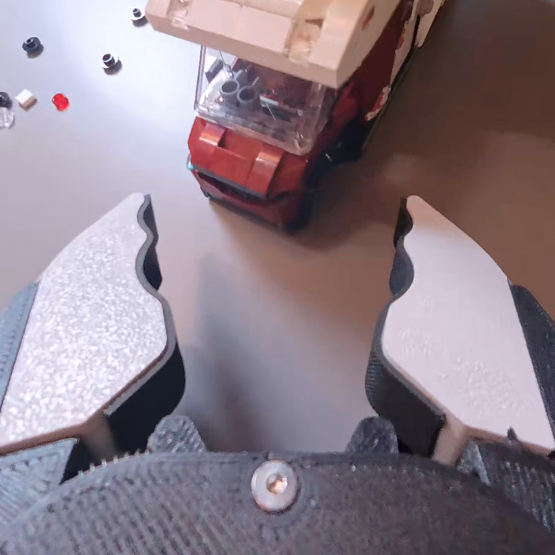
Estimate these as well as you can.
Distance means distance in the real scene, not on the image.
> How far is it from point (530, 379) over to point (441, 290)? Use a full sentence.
distance from point (530, 379) to point (441, 290) is roughly 24 mm
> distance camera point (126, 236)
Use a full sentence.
The distance between the camera and point (126, 236) comes out to 102 mm.
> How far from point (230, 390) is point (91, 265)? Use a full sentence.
The distance separating point (91, 265) and point (230, 390) is roughly 76 mm.
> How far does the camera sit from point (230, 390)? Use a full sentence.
In camera coordinates, point (230, 390) has a depth of 149 mm.
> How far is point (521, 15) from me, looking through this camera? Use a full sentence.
Seen from the camera, point (521, 15) lies at a depth of 172 mm.
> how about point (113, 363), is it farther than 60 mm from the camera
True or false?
True
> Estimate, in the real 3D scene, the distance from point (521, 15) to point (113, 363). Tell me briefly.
Straight-line distance, point (521, 15) to point (113, 363): 229 mm.
